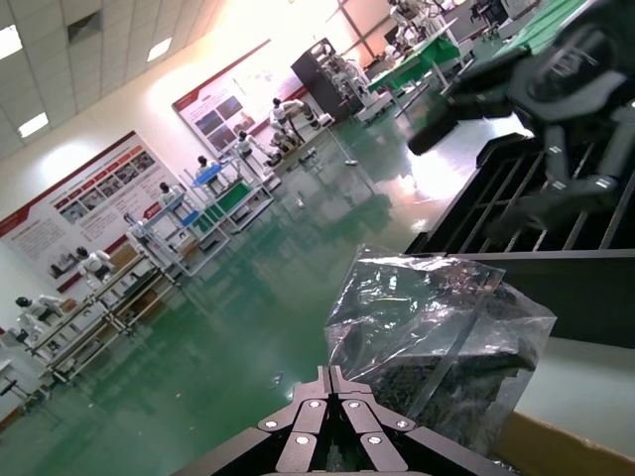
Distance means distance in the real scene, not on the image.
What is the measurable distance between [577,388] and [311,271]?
2.937 metres

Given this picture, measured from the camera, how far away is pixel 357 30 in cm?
706.4

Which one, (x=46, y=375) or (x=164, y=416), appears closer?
(x=164, y=416)

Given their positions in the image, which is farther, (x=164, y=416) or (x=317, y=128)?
(x=317, y=128)

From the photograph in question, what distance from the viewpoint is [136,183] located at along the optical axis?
6.495 meters

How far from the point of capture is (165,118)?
22.474 feet

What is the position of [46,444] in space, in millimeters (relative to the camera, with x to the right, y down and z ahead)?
(-2783, 2159, 3989)

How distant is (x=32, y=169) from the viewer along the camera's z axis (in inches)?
238.35

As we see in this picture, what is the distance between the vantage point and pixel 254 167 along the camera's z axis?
6.483m

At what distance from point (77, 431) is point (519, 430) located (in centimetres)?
455.6

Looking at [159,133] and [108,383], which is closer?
[108,383]

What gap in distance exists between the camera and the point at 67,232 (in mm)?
6052

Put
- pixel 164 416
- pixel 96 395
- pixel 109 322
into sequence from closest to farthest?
1. pixel 164 416
2. pixel 96 395
3. pixel 109 322

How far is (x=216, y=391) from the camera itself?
277.5cm

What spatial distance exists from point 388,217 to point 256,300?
1434 mm

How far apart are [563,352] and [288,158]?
443.9cm

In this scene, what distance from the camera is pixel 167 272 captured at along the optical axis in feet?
19.134

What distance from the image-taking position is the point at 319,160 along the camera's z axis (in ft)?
21.345

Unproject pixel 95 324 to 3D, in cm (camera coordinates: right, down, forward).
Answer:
(-308.9, 124.6, 544.5)

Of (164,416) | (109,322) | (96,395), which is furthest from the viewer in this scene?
(109,322)

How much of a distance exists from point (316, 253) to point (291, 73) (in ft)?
16.900

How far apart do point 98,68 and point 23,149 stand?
1799mm

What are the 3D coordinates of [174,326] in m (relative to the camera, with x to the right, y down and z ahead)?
(-1.646, 1.057, 4.540)
